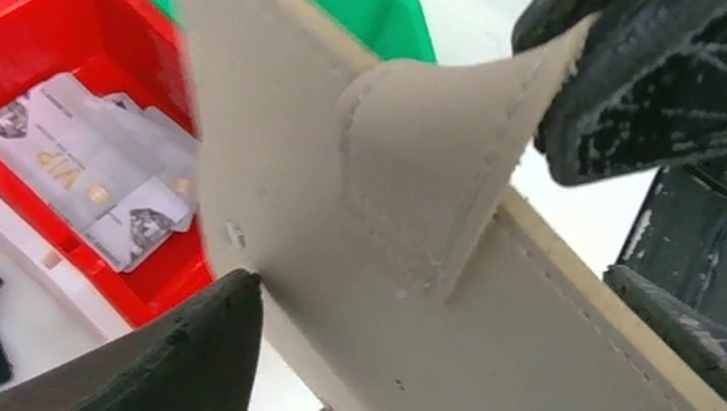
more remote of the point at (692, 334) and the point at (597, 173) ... The point at (692, 334).
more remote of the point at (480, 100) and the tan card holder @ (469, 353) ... The tan card holder @ (469, 353).
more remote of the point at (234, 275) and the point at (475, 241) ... The point at (234, 275).
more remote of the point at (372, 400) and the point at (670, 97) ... The point at (372, 400).
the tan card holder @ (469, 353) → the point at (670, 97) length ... 0.047 m.
